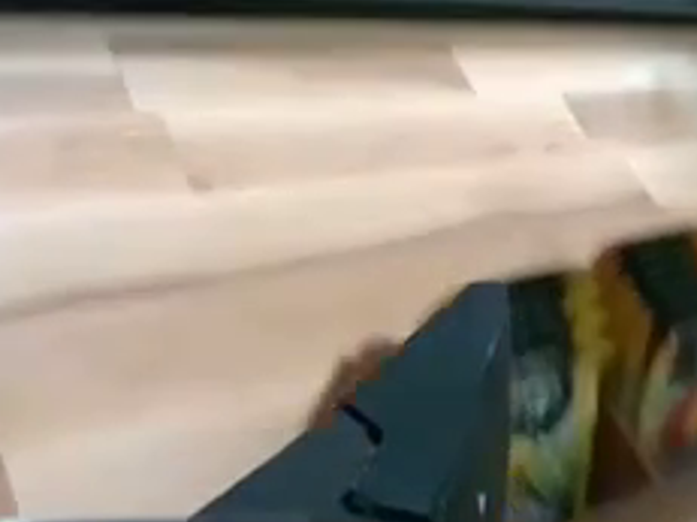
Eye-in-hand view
Q1. The surface at 291,242 closer than 50 centimetres to the lens?
a) No b) Yes
A1. b

Q2. What distance is the surface at 426,288 from the camera at?
a) 39.6 centimetres b) 80.5 centimetres c) 163.9 centimetres
A2. a

Q3. What depth would a depth sensor at the camera report for the surface at 668,125?
a) 53.5 centimetres b) 113.7 centimetres
A3. a

Q4. Give the depth of the surface at 16,264 relative to the camera.
a) 22.0 centimetres b) 84.6 centimetres c) 34.5 centimetres d) 54.0 centimetres
A4. c

Q5. What's the depth of the surface at 686,122 in this frame?
a) 54.2 centimetres b) 86.3 centimetres
A5. a

